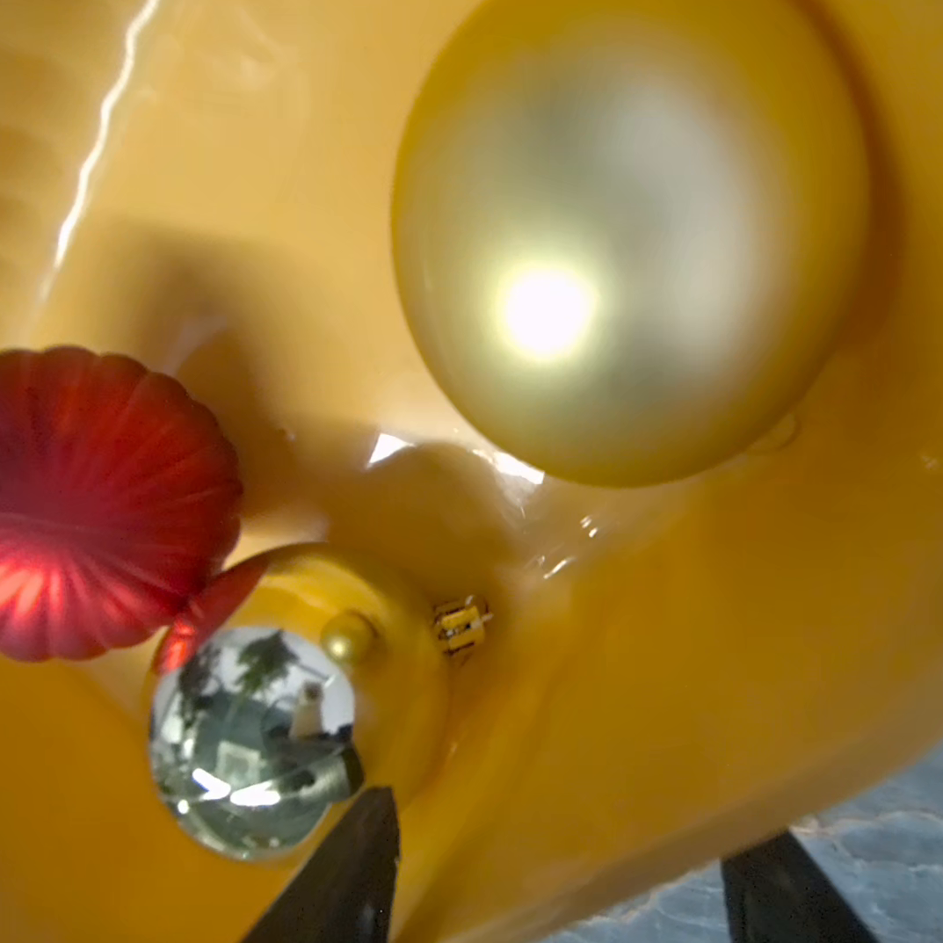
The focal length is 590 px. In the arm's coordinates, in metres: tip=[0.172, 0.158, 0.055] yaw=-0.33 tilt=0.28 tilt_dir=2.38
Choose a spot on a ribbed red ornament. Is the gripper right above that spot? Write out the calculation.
Ribbed red ornament: at (54, 477)
Going straight down, the gripper lands at: (558, 828)
Offset right in the picture: about -0.098 m
Offset up in the picture: about 0.045 m
Picture right, in the arm's axes = (cos(yaw), sin(yaw)) = (cos(-0.33), sin(-0.33)) = (0.946, -0.324)
Picture up, in the arm's axes = (-sin(yaw), cos(yaw)) = (0.324, 0.946)
Move = offset right * picture right + offset up * picture up = -0.098 * (0.946, -0.324) + 0.045 * (0.324, 0.946) = (-0.078, 0.074) m
New position = tip + move = (0.172, 0.158) + (-0.078, 0.074) = (0.094, 0.232) m
Length of the move = sqrt((-0.078)^2 + 0.074^2) = 0.108 m
Lined up (within 0.02 m)? 0.108 >= 0.02, so no
